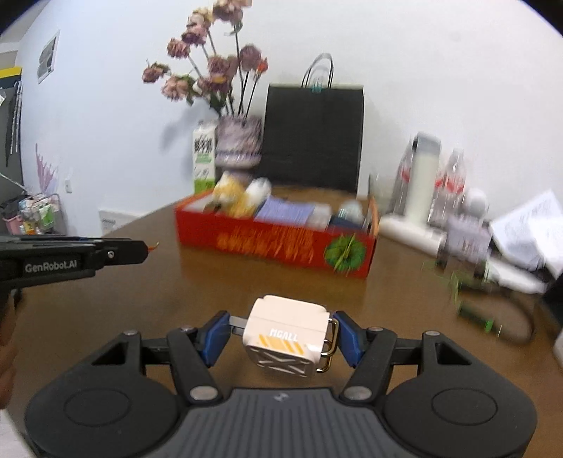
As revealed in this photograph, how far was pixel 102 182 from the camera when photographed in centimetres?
104.3

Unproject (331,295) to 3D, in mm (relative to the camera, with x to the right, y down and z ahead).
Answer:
(63, 55, 330)

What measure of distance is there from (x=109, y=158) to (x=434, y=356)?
132.9 cm

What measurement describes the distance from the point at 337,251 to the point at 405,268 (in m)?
0.141

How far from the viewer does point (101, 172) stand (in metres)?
1.021

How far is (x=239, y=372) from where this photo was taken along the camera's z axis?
0.216 meters

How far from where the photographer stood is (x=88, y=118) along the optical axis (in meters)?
0.918

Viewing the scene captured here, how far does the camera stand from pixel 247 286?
1.118 ft

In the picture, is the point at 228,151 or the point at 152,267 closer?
the point at 152,267

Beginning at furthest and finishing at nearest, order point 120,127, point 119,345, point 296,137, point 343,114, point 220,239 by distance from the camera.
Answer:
point 120,127, point 296,137, point 343,114, point 220,239, point 119,345

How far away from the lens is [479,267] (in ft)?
1.334

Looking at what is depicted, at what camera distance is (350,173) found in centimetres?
58.4

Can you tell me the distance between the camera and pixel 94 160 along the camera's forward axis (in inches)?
39.67

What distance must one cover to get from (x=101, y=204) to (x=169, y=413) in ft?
4.681

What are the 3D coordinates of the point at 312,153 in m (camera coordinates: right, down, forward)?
(0.074, -0.242, 0.602)

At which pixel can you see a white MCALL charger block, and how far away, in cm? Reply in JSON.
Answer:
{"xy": [287, 335], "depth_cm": 11.6}

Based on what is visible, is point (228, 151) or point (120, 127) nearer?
point (228, 151)

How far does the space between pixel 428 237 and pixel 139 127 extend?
106.9cm
